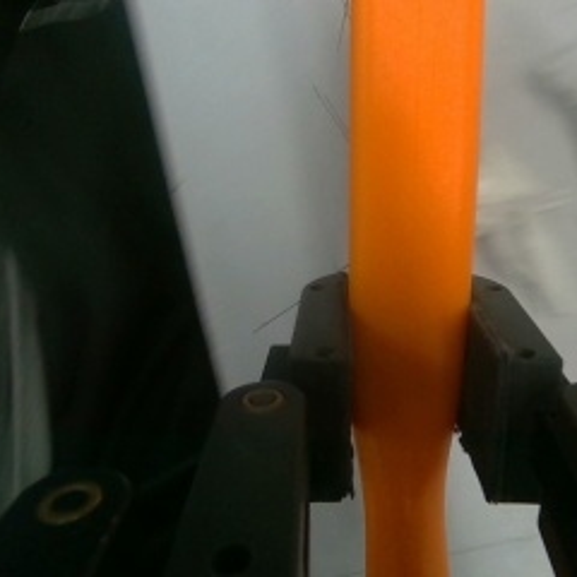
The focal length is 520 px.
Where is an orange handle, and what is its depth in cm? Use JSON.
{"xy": [417, 37], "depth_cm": 8.0}
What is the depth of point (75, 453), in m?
0.292
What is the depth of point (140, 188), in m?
0.289
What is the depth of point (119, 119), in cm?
29.4
